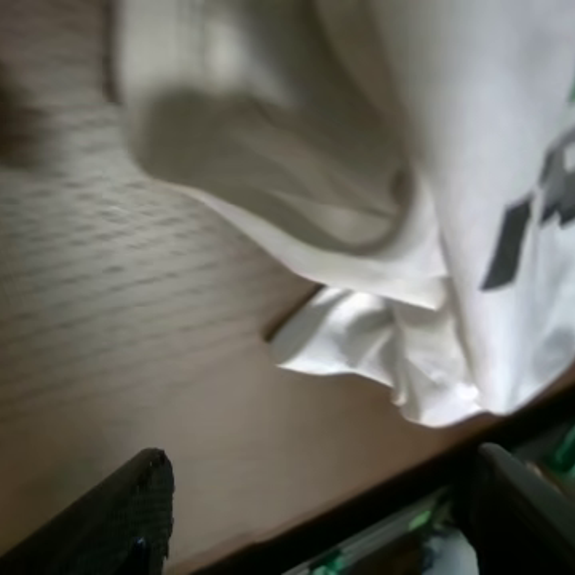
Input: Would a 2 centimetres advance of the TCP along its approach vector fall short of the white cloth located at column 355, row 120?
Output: Yes
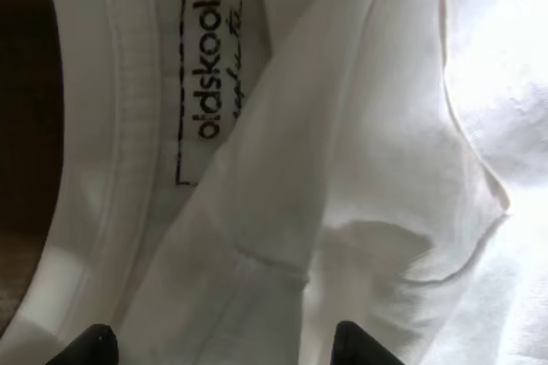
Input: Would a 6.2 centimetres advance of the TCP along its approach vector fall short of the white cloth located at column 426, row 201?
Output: No
